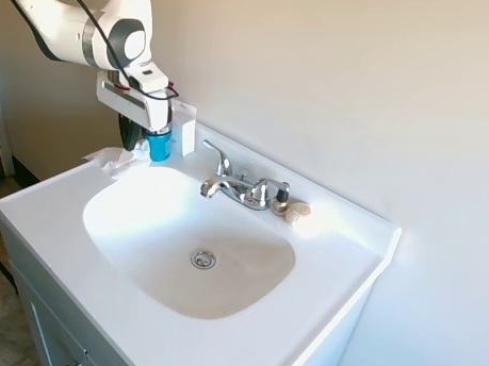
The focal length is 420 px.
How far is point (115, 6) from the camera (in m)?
0.70
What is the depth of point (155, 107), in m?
0.80
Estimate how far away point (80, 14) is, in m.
0.69
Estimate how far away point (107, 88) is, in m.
0.89
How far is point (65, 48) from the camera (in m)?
0.70
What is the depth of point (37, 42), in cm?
71.3
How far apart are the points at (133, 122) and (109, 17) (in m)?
0.24
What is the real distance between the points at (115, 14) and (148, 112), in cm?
18.7
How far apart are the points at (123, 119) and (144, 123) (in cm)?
8.7
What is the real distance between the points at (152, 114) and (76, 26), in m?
0.21
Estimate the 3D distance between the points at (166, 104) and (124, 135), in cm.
15.0
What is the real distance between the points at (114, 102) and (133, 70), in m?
0.12
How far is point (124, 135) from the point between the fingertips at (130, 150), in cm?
4.1
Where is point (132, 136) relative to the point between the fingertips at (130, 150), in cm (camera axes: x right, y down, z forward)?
1.0, -2.8, -3.6
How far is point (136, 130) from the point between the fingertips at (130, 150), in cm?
6.0
